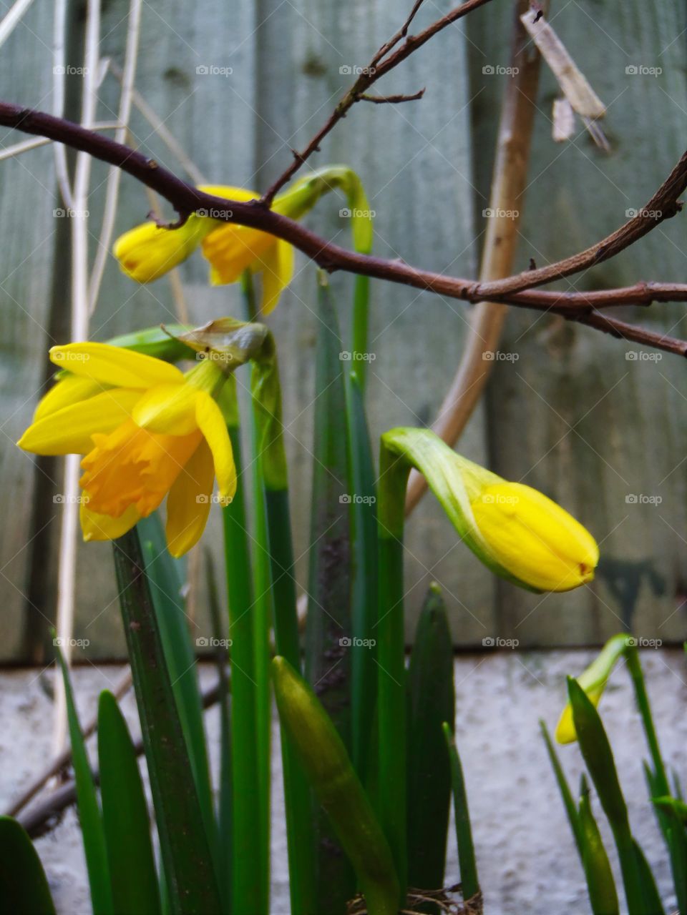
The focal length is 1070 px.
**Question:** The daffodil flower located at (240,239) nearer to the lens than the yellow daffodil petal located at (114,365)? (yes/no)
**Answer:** no

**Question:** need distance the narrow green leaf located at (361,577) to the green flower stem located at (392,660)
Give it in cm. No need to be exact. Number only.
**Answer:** 5

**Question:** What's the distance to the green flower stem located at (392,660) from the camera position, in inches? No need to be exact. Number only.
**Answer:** 15

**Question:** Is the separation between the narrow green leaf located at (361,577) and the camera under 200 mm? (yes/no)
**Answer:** no

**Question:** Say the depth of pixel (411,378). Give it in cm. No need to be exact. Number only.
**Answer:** 61

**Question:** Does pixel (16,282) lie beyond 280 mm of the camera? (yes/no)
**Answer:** yes

